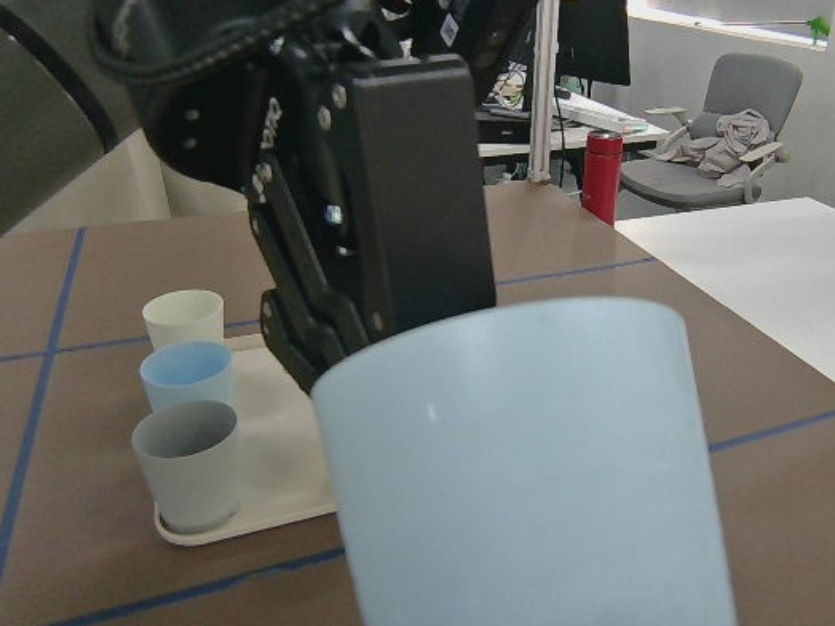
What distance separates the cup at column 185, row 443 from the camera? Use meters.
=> 0.605 m from the camera.
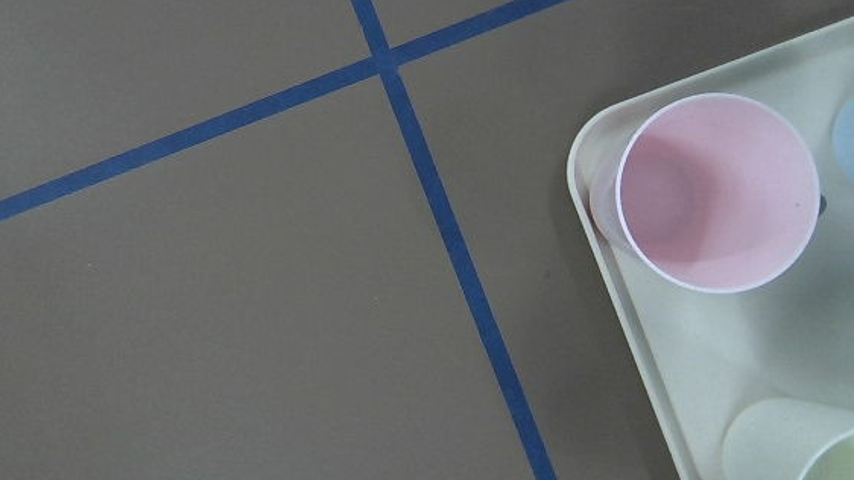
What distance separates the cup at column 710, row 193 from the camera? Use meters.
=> 0.339 m from the camera.
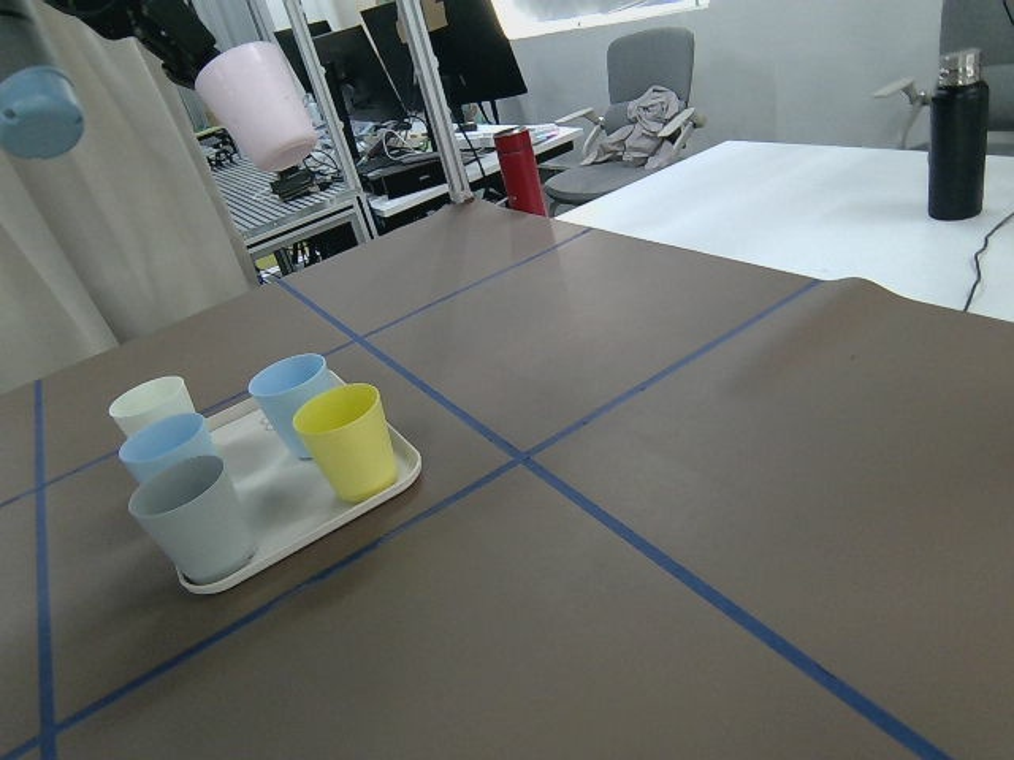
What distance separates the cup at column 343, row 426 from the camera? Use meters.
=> 0.593 m from the camera.
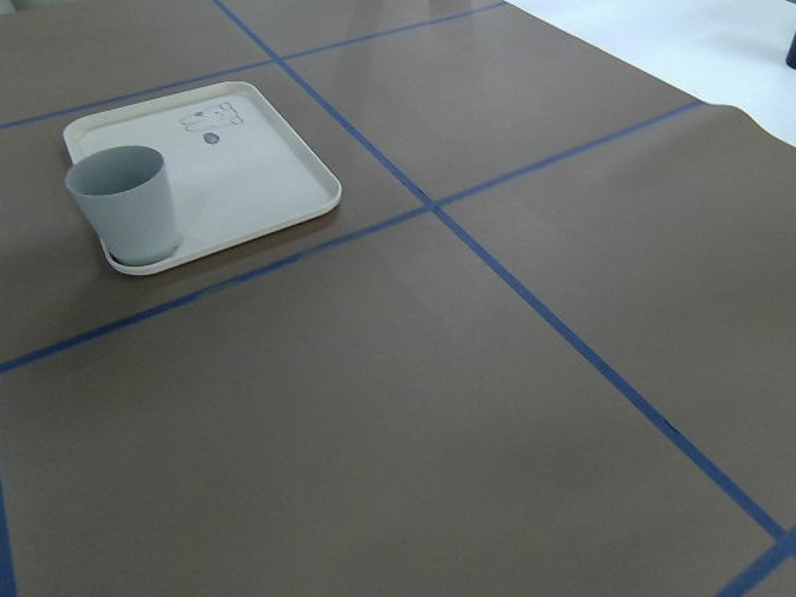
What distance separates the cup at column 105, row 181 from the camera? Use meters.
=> 0.550 m from the camera.
